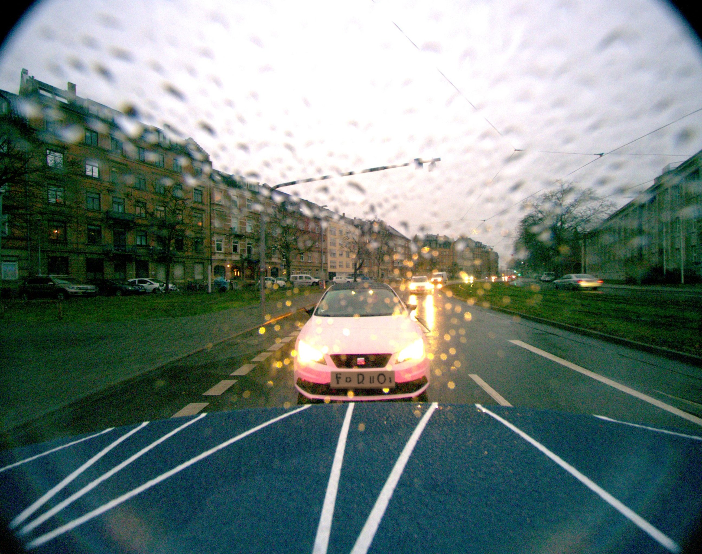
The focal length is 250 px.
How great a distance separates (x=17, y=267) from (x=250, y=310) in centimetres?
2737

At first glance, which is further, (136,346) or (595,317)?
(595,317)

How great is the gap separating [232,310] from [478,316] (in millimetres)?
11080

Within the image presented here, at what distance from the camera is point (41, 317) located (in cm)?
960

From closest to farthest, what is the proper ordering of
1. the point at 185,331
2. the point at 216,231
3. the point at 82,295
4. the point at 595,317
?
1. the point at 185,331
2. the point at 595,317
3. the point at 82,295
4. the point at 216,231

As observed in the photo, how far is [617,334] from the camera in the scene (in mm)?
5969

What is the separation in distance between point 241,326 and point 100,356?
374 cm

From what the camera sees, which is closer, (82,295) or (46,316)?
(46,316)

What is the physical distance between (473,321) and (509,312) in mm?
2440

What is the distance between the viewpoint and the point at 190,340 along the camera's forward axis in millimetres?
6777

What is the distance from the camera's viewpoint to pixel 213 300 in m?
17.1

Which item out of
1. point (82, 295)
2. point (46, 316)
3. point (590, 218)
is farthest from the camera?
point (590, 218)

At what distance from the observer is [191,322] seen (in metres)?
8.89

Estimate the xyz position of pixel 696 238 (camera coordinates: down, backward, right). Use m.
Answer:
(-4.11, -24.48, 34.16)

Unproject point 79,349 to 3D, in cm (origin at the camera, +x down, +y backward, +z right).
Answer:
(160, -570, -630)

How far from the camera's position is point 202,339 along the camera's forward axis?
6.93 meters

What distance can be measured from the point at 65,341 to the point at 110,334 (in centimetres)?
85

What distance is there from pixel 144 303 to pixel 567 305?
2309cm

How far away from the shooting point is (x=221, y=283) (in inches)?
874

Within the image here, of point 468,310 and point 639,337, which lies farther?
point 468,310

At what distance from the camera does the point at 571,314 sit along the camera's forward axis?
9.13 m

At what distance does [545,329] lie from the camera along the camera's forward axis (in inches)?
280

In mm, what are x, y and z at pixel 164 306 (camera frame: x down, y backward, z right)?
(1469, -13318, -10167)
